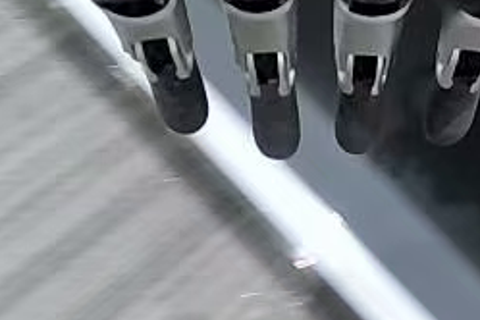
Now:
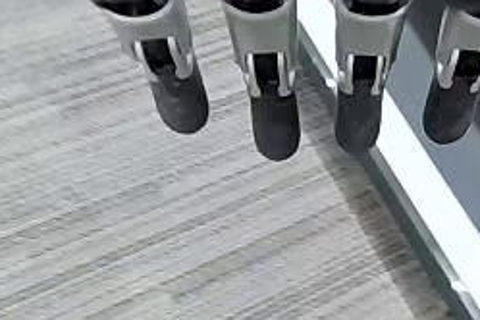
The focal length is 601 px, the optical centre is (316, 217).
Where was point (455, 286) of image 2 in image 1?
[285, 231]
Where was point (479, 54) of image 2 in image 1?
on the gripper
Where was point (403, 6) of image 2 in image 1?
on the gripper
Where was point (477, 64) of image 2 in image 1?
on the gripper
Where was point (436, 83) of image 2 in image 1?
on the gripper
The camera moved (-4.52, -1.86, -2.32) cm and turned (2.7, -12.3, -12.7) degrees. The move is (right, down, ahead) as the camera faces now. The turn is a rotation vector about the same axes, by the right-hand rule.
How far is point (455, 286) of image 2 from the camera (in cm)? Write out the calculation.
Same point in image 1: (285, 231)
Lens distortion: small
With the camera's turn undone = (285, 231) rotated by (-2.7, 12.3, 12.7) degrees = (408, 267)
Disparity in x = 408 − 455 = -47 px
Pixels from centre = 408 − 316 = 92 px
Depth = (focal length × move right − pixels from centre × move ahead) / disparity = (601 × (-4.52) − 92 × (-2.32)) / (-47) = (-2716.52 − (-213.44)) / (-47) = -2503.08 / (-47) = 53.3 cm
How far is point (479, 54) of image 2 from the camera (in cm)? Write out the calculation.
Same point in image 1: it moves with the camera, so can't triangulate
Depth ≈ 14.6 cm
